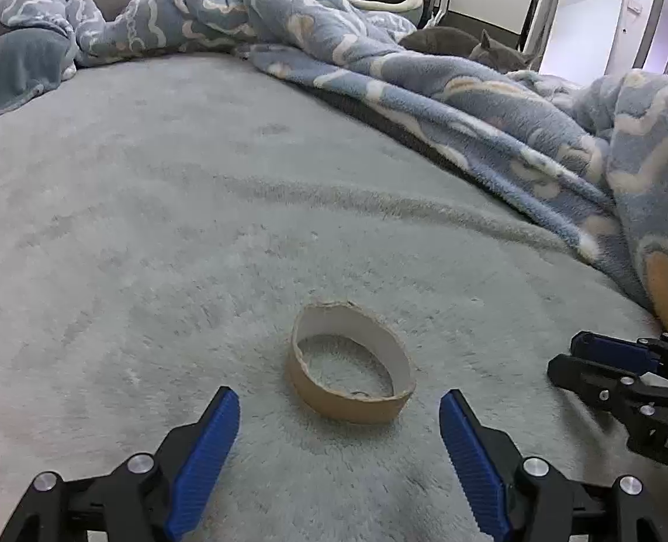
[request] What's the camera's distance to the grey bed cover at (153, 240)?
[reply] 20.1 cm.
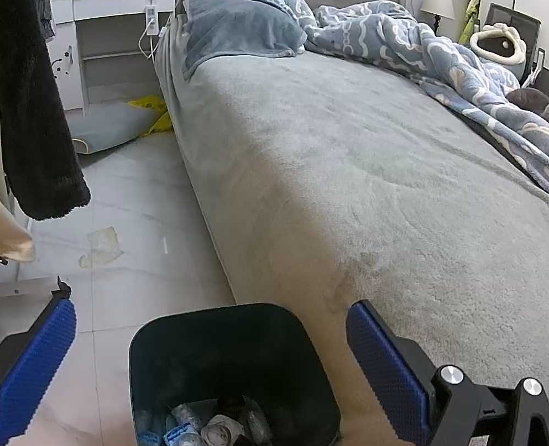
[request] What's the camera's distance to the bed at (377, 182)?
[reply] 42.3 cm.
